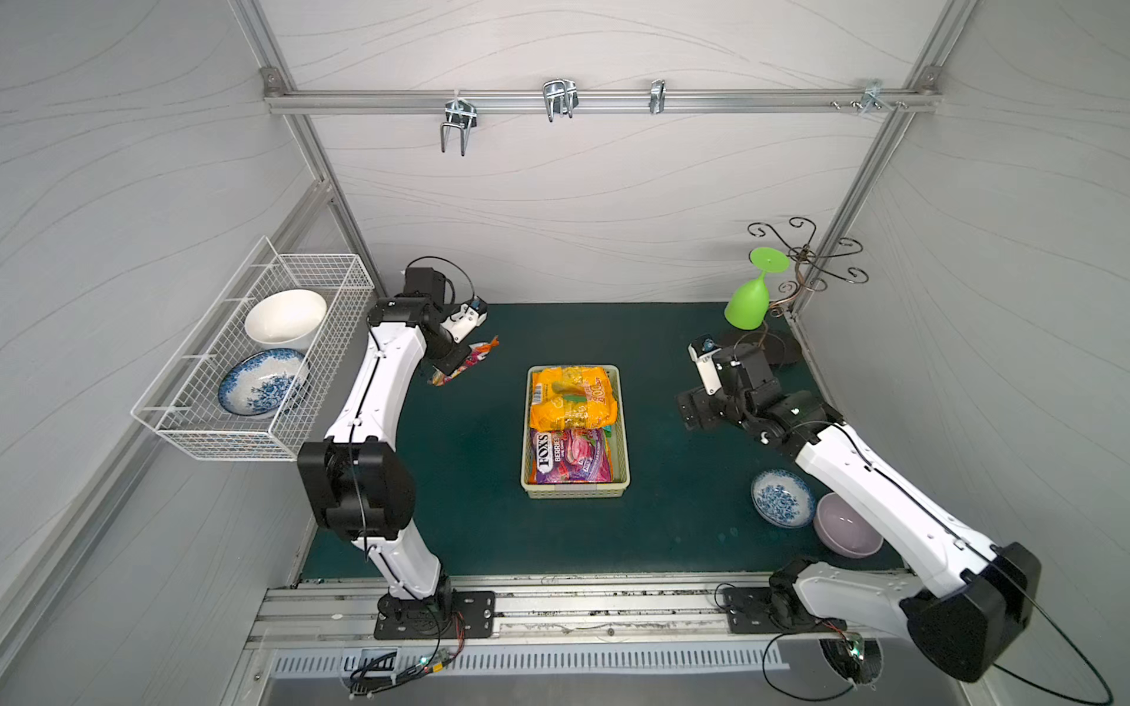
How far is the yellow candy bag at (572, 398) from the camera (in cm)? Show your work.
True span ~ 18.6 cm
Opposite edges: (529, 398), (616, 398)
Apparent span = 616 - 529 = 87 px
Focal length ~ 430 px
Distance from the camera = focal length * true span / apparent span = 430 * 18.6 / 87 = 91.9 cm
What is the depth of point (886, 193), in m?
0.951
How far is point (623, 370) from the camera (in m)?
1.004
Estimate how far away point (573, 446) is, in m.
0.879
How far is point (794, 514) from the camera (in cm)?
85.0
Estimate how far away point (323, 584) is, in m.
0.806
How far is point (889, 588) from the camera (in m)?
0.523
